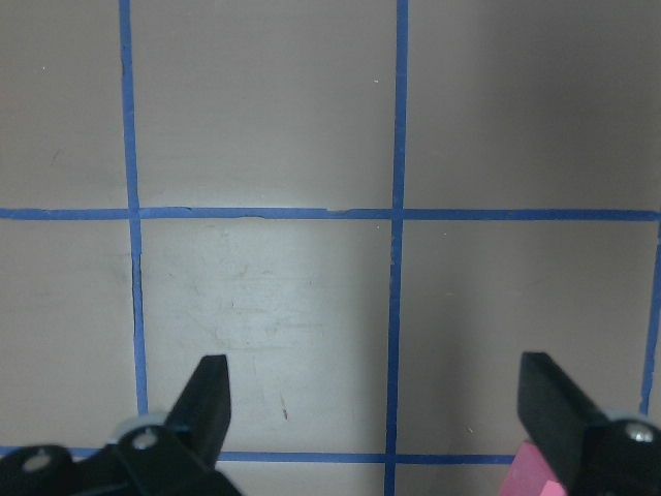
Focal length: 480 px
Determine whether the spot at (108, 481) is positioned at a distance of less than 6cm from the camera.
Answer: no
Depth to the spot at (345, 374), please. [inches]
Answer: 17.9in
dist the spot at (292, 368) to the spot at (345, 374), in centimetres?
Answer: 5.0cm
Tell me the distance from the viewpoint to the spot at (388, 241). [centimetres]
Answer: 43.5cm
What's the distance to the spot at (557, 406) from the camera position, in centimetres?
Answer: 11.8cm
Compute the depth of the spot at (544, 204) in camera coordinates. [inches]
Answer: 16.9in
